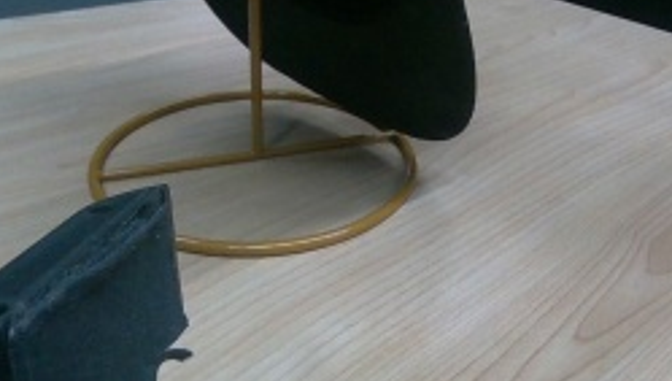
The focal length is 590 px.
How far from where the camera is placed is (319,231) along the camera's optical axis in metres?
0.26

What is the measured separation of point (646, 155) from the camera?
324mm

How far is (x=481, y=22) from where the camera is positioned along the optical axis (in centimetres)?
53.2

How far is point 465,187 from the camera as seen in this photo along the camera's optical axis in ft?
0.95

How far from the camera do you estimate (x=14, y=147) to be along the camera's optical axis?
1.024 ft

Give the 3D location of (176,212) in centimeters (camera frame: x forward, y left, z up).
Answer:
(26.5, 6.9, -1.0)

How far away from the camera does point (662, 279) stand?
0.23 meters

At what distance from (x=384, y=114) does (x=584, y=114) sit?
0.553 ft

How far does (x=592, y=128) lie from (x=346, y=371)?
0.24 m

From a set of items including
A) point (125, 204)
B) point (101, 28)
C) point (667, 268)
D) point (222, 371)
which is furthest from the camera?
point (101, 28)

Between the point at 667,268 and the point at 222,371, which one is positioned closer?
the point at 222,371

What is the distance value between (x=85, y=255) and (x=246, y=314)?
0.14 m

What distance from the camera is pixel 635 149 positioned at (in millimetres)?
330

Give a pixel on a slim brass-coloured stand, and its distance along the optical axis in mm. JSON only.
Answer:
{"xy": [252, 152], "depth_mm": 303}

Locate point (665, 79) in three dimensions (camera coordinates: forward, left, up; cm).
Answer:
(43.0, -25.5, 8.6)

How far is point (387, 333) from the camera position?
0.20 metres

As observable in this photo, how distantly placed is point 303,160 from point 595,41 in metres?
0.34

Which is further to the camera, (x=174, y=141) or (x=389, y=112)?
(x=174, y=141)
